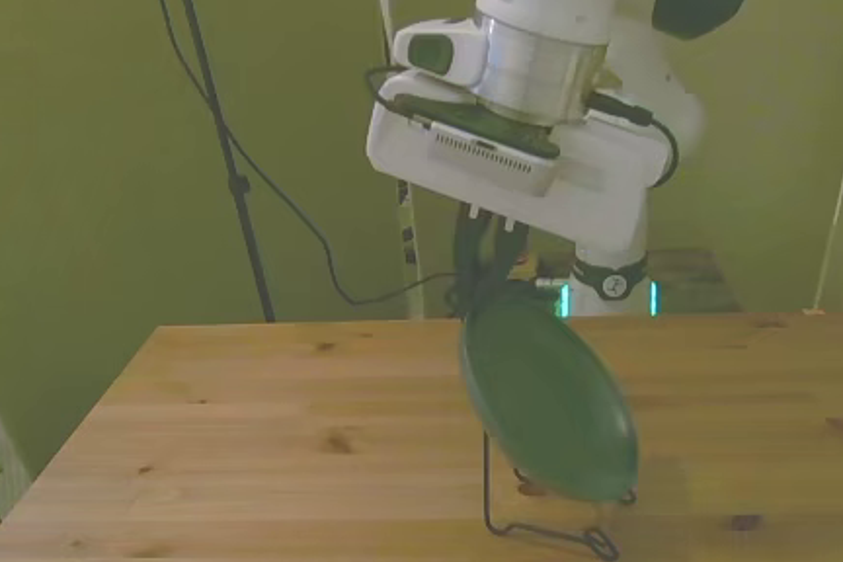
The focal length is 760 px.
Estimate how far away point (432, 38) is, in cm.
47.2
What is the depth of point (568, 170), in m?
0.504
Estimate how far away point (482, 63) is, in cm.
46.3
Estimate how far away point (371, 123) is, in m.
0.525
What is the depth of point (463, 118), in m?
0.508
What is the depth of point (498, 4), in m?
0.445
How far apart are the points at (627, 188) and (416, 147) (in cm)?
14.9
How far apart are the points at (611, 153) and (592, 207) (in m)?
0.038
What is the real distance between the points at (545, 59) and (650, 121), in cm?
8.1
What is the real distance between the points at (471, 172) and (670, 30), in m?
0.172
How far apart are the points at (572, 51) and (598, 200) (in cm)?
9.6
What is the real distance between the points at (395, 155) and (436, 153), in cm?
3.1
